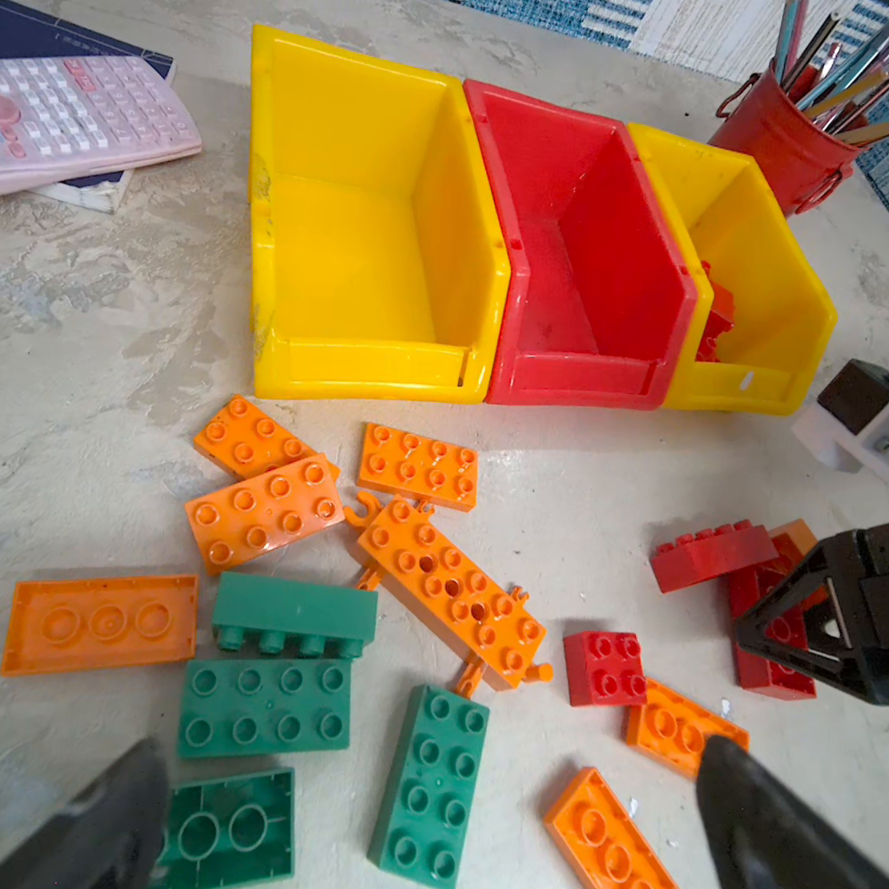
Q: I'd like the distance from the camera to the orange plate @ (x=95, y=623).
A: 20.7 centimetres
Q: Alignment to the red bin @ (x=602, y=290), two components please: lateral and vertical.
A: 12.2 centimetres to the right, then 1.5 centimetres up
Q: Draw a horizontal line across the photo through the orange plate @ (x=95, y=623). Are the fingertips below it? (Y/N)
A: Y
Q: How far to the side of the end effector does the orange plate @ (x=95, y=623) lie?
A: 12.7 centimetres to the left
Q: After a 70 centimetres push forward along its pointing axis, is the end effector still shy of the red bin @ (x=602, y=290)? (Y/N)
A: N
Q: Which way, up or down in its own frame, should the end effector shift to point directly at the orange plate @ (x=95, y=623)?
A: down
